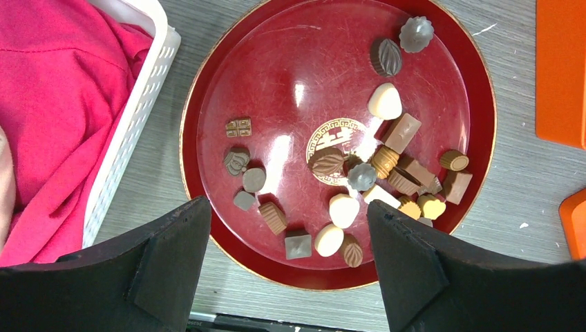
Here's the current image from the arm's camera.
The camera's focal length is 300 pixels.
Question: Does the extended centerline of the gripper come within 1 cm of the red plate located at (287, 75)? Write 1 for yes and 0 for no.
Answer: 0

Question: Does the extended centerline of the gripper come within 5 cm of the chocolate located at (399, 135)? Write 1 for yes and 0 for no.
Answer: 0

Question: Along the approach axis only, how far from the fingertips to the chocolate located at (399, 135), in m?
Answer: 0.126

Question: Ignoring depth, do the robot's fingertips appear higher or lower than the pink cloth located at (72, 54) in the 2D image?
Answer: lower

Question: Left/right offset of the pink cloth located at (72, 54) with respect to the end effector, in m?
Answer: 0.138 left

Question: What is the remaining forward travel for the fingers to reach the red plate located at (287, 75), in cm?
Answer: 15.8

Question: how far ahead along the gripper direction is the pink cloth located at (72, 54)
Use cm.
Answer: 9.4

